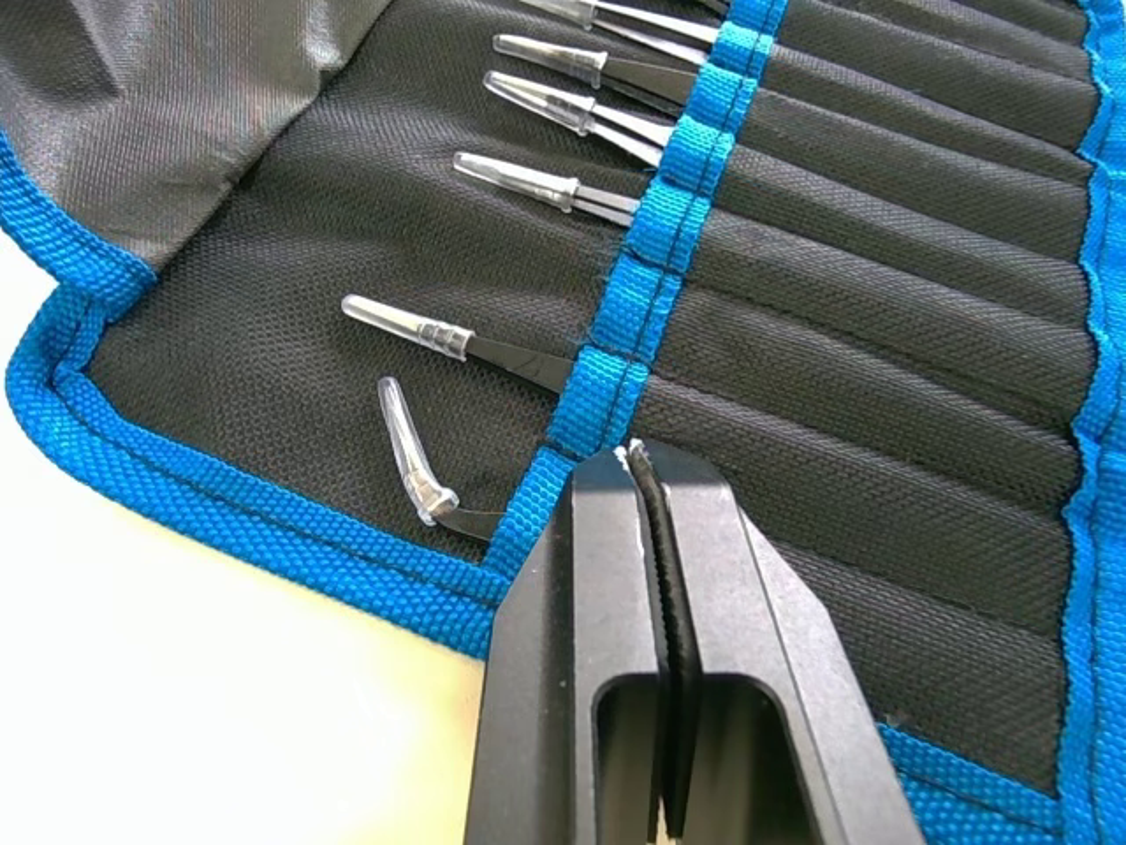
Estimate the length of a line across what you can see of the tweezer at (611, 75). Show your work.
Physical size ≈ 4.1 cm
Opposite edges: (495, 47), (688, 95)
Size in the image = sqrt((688 - 495)^2 + (95 - 47)^2) = 199 px
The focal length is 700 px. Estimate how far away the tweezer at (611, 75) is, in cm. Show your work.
Depth = focal length * physical size / size in the image = 700 * 4.1 / 199 = 14.4 cm
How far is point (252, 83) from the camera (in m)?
0.13
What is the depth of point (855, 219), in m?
0.13
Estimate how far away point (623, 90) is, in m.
0.14
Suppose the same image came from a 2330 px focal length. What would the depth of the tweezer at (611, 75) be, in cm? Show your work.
Depth = focal length * physical size / size in the image = 2330 * 4.1 / 199 = 48.0 cm
